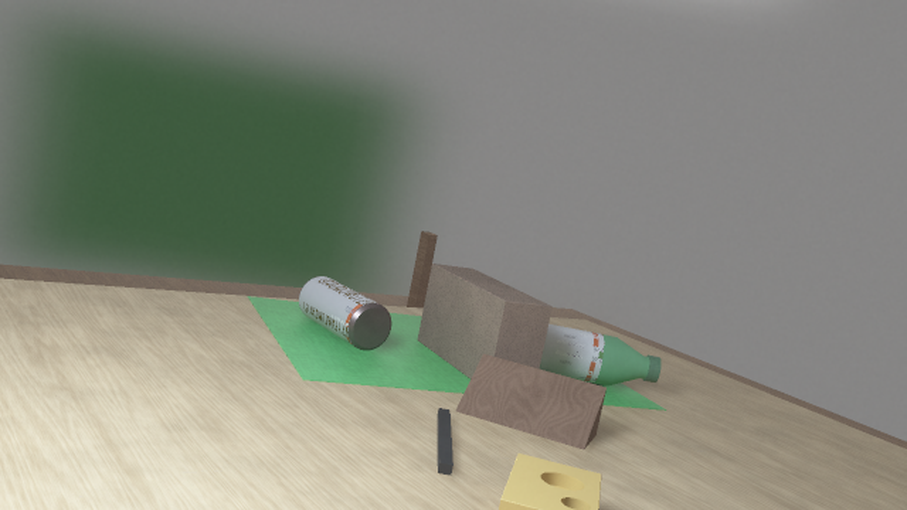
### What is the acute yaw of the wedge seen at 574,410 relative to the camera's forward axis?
About 71°.

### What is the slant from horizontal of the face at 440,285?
About 90°.

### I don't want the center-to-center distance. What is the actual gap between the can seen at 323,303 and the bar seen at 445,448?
About 20 centimetres.

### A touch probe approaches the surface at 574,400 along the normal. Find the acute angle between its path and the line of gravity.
About 40°.

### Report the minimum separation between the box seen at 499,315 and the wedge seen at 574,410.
About 4 centimetres.

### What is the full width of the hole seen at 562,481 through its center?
About 3 centimetres.

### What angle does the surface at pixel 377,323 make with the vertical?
About 0°.

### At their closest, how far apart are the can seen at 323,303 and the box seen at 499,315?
About 6 centimetres.

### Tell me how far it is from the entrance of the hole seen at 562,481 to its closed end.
About 1 centimetre.

